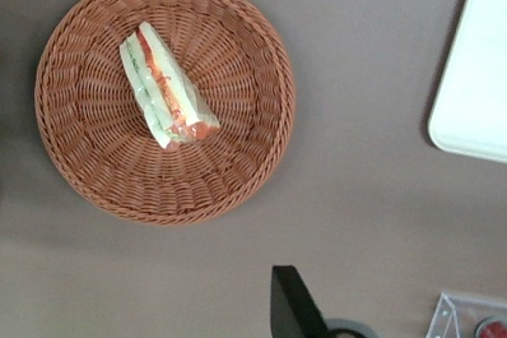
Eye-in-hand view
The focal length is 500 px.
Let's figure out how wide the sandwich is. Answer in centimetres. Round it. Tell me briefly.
Something like 6 cm.

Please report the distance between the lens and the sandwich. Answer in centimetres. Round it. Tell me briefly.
Roughly 49 cm from the viewpoint.

